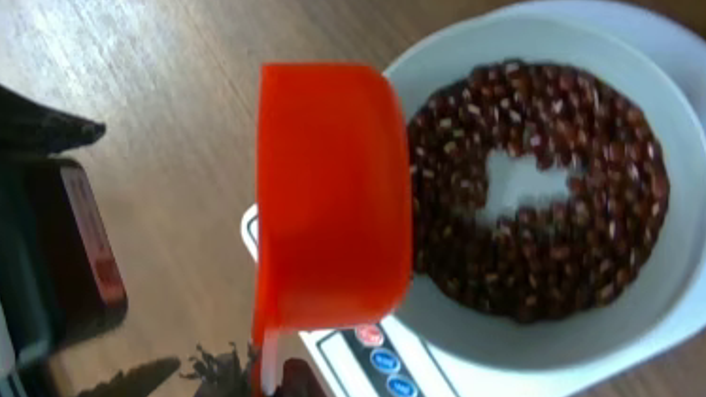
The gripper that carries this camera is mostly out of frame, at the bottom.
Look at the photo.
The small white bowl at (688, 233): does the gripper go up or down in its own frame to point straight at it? down
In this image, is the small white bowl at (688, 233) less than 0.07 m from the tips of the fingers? no
